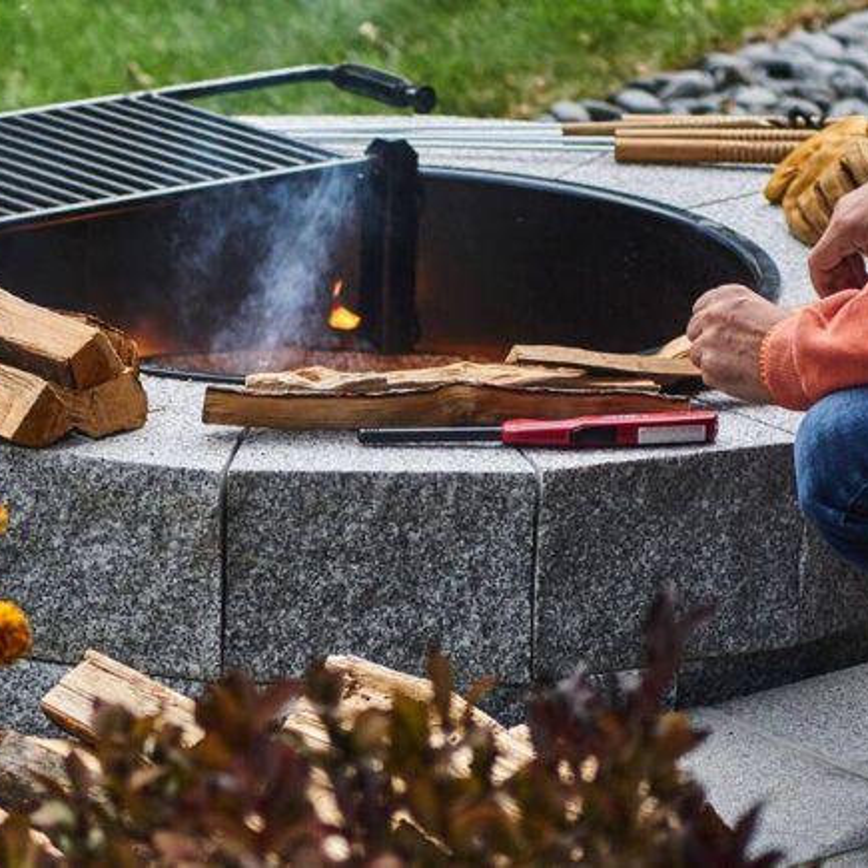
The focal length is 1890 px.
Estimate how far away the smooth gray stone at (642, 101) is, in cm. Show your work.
Edge pixels: (612, 99), (664, 104)
True span ≈ 19.2 cm
Span in pixels = √((664 - 612)² + (104 - 99)²) = 52 px
Depth = focal length × true span / span in pixels = 1890 × 19.2 / 52 = 697.8 cm
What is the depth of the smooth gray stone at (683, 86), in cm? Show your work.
Edge pixels: (659, 86), (715, 82)
True span ≈ 21.6 cm
Span in pixels = √((715 - 659)² + (86 - 82)²) = 56 px
Depth = focal length × true span / span in pixels = 1890 × 21.6 / 56 = 729.0 cm
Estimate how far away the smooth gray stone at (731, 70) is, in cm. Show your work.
Edge pixels: (702, 66), (752, 66)
True span ≈ 19.9 cm
Span in pixels = 752 - 702 = 50 px
Depth = focal length × true span / span in pixels = 1890 × 19.9 / 50 = 752.2 cm
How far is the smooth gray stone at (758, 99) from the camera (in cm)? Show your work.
Edge pixels: (733, 95), (777, 103)
True span ≈ 16.7 cm
Span in pixels = √((777 - 733)² + (103 - 95)²) = 45 px
Depth = focal length × true span / span in pixels = 1890 × 16.7 / 45 = 701.4 cm
